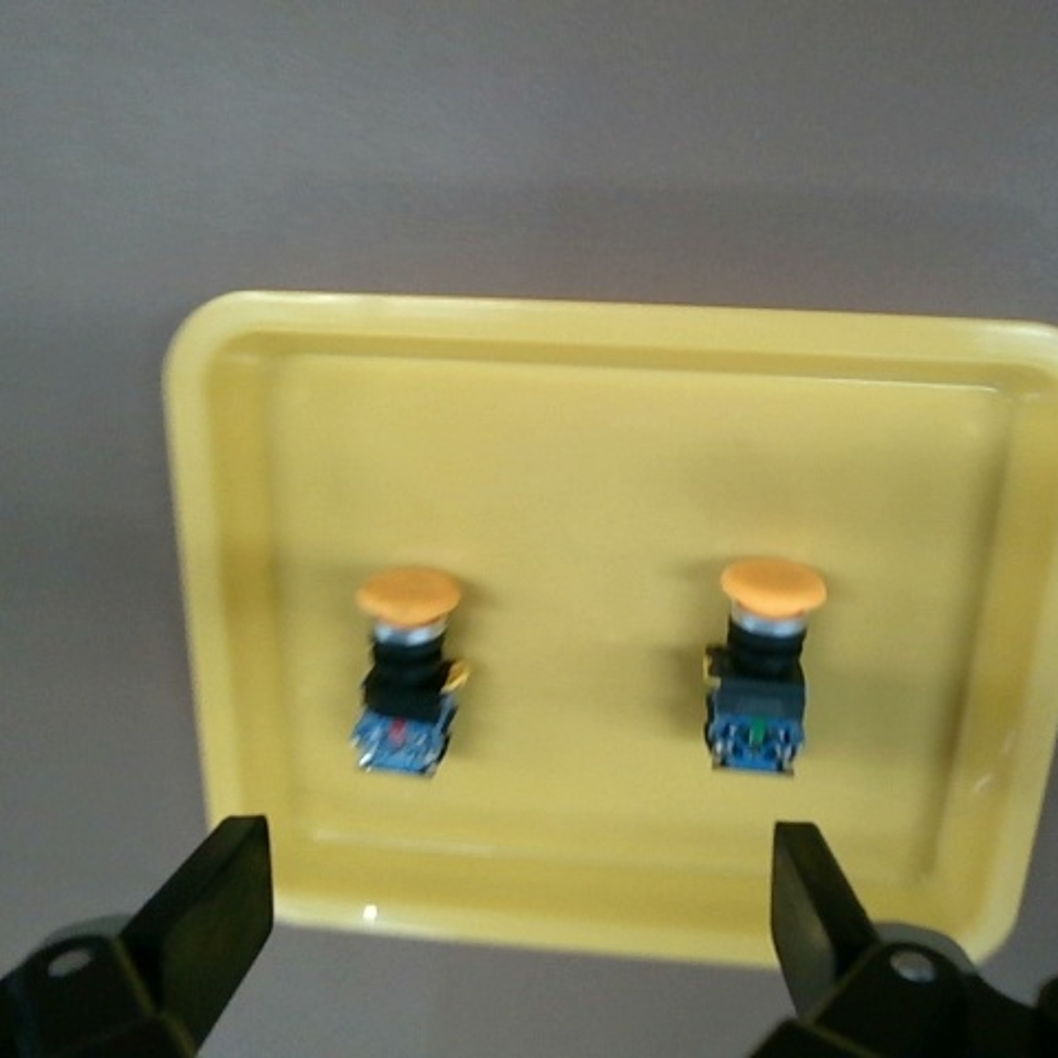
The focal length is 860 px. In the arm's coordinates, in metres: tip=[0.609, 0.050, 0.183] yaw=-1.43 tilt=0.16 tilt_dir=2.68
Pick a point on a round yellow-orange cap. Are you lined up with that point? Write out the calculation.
Round yellow-orange cap: at (774, 589)
Going straight down, the gripper lands at: (596, 569)
Error right in the image ≈ 0.068 m
Error up in the image ≈ 0.000 m
Image right, in the arm's axes = (cos(yaw), sin(yaw)) = (cos(-1.43), sin(-1.43)) = (0.140, -0.990)
Image up, in the arm's axes = (-sin(yaw), cos(yaw)) = (0.990, 0.140)
Move = error right · image right + error up · image up = 0.068 · (0.140, -0.990) + 0.000 · (0.990, 0.140) = (0.010, -0.067) m
Target = tip + move = (0.609, 0.050) + (0.010, -0.067) = (0.619, -0.017) m
Length of the move = √(0.010² + (-0.067)²) = 0.068 m
Lined up (within 0.02 m)? 0.068 ≥ 0.02, so no
